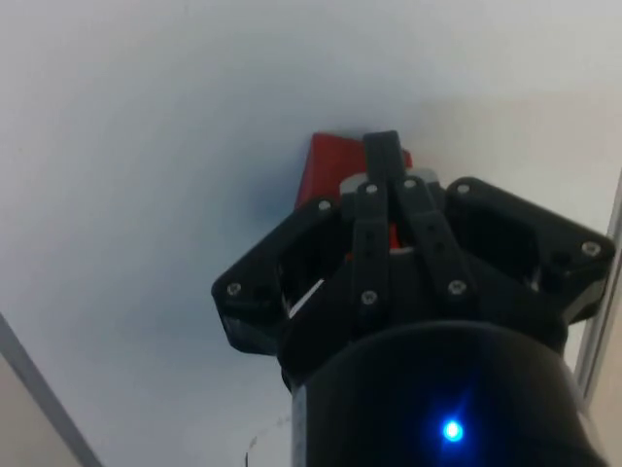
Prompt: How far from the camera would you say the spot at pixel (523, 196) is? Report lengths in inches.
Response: It's 12.3 inches away.

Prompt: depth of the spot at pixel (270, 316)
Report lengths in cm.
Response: Around 16.2 centimeters.

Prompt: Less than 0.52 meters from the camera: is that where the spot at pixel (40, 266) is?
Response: yes

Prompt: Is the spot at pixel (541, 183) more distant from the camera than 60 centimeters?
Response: no

